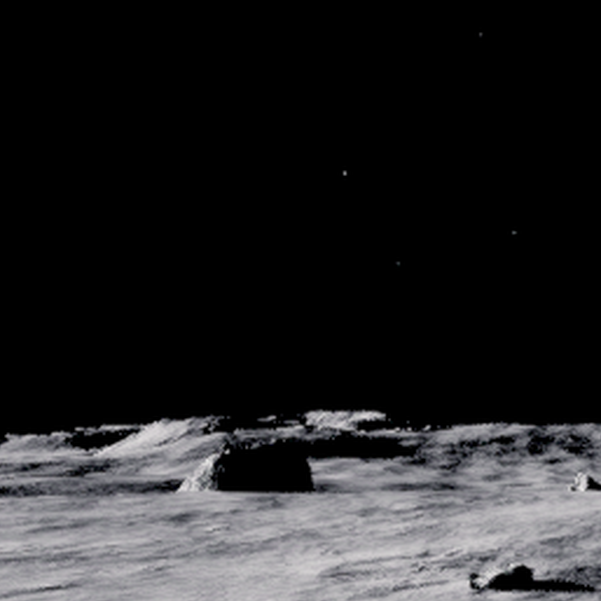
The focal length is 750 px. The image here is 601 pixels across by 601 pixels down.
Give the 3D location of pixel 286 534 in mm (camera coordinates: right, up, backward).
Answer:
(-619, -11215, -34066)

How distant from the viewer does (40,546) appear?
32.7m

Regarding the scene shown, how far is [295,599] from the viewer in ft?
57.0

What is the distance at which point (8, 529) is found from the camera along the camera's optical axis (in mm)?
41641

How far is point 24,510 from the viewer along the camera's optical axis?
53534mm

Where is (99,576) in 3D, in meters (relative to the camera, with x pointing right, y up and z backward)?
(-6.21, -8.78, -22.73)

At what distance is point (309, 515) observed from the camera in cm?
4385

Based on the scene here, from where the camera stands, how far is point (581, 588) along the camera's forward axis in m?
17.0

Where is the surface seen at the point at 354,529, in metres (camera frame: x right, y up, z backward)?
(2.60, -11.26, -34.84)

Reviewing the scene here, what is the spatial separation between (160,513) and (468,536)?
2558cm

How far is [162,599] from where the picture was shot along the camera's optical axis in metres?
18.1

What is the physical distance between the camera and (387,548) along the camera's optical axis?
27.5m

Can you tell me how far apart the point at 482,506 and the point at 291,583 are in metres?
26.5

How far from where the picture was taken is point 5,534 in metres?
39.2
